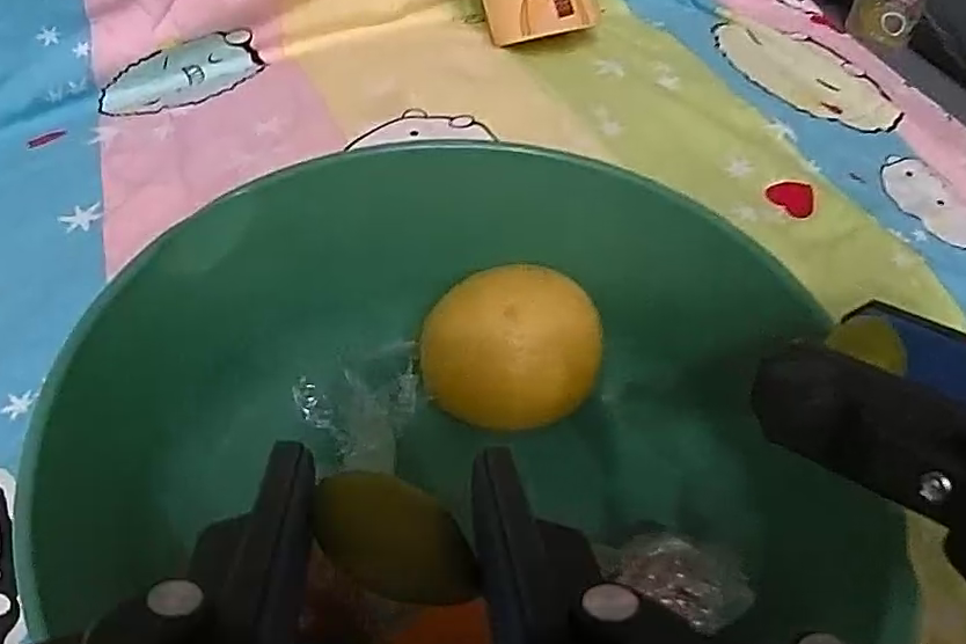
- the large yellow citrus seen at (511,349) span across (cm): 5.5
- the green bowl camera depth (cm): 22.0
- the large yellow citrus seen at (511,349) → the plastic bottle seen at (884,14) length (cm): 55.1
